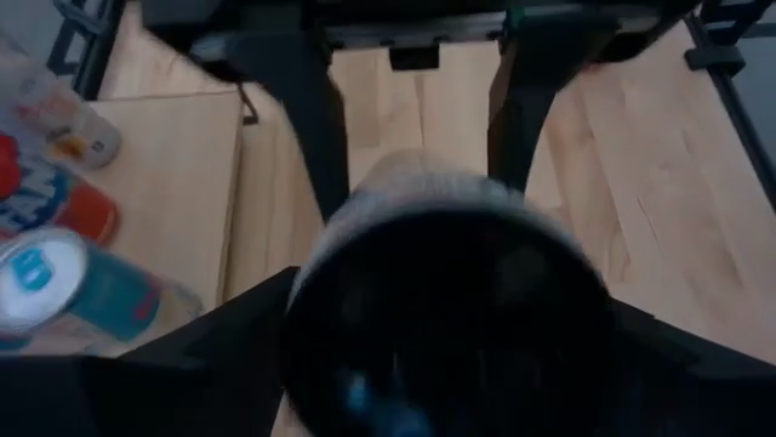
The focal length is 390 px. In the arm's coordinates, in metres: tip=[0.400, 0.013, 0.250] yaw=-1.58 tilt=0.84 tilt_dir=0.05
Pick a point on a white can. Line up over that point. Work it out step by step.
White can: pixel (39, 101)
Spot straight below the gripper: (427, 290)
Gap right in the picture ≈ -0.291 m
Gap up in the picture ≈ 0.190 m
Picture right, in the arm's axes = (cos(yaw), sin(yaw)) = (cos(-1.58), sin(-1.58)) = (-0.009, -1.000)
Picture up, in the arm's axes = (-sin(yaw), cos(yaw)) = (1.000, -0.009)
Move = gap right · picture right + gap up · picture up = -0.291 · (-0.009, -1.000) + 0.190 · (1.000, -0.009) = (0.193, 0.289) m
Goal = tip + move = (0.400, 0.013) + (0.193, 0.289) = (0.593, 0.302) m
Distance to move = √(0.193² + 0.289²) = 0.348 m
Lined up before moving (within 0.02 m)? 0.348 ≥ 0.02, so no
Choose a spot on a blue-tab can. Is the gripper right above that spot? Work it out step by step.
Blue-tab can: pixel (85, 305)
Spot straight below the gripper: (427, 290)
Gap right in the picture ≈ -0.173 m
Gap up in the picture ≈ 0.021 m (as if seen from straight overhead; perspective puts the point's pixel below the landing spot)
Picture right, in the arm's axes = (cos(yaw), sin(yaw)) = (cos(-1.58), sin(-1.58)) = (-0.009, -1.000)
Picture up, in the arm's axes = (-sin(yaw), cos(yaw)) = (1.000, -0.009)
Move = gap right · picture right + gap up · picture up = -0.173 · (-0.009, -1.000) + 0.021 · (1.000, -0.009) = (0.023, 0.173) m
Goal = tip + move = (0.400, 0.013) + (0.023, 0.173) = (0.423, 0.186) m
Distance to move = √(0.023² + 0.173²) = 0.175 m
Lined up (within 0.02 m)? 0.175 ≥ 0.02, so no
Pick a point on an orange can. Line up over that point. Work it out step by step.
Orange can: pixel (46, 196)
Spot straight below the gripper: (427, 290)
Gap right in the picture ≈ -0.266 m
Gap up in the picture ≈ 0.113 m
Picture right, in the arm's axes = (cos(yaw), sin(yaw)) = (cos(-1.58), sin(-1.58)) = (-0.009, -1.000)
Picture up, in the arm's axes = (-sin(yaw), cos(yaw)) = (1.000, -0.009)
Move = gap right · picture right + gap up · picture up = -0.266 · (-0.009, -1.000) + 0.113 · (1.000, -0.009) = (0.115, 0.265) m
Goal = tip + move = (0.400, 0.013) + (0.115, 0.265) = (0.515, 0.278) m
Distance to move = √(0.115² + 0.265²) = 0.289 m
Lined up before moving (within 0.02 m)? 0.289 ≥ 0.02, so no
